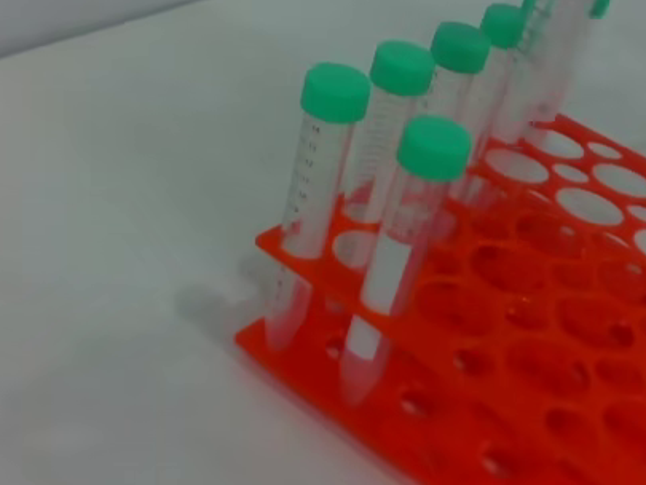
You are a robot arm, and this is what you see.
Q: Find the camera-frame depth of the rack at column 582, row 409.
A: Looks like 30.6 cm.
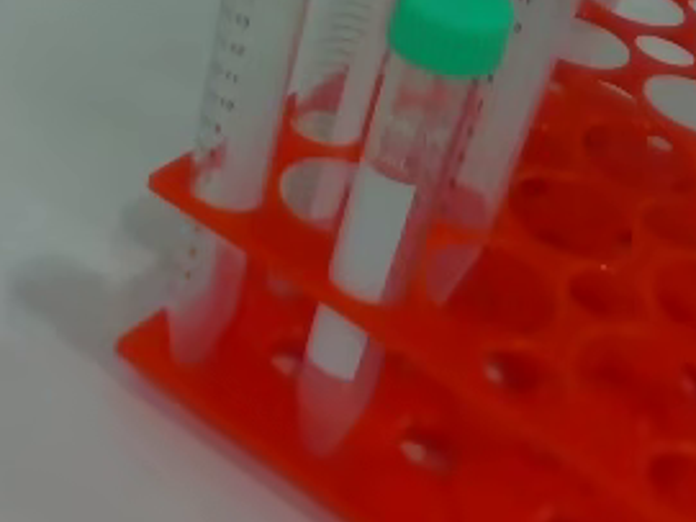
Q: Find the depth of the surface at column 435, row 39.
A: Looks like 26.6 cm.
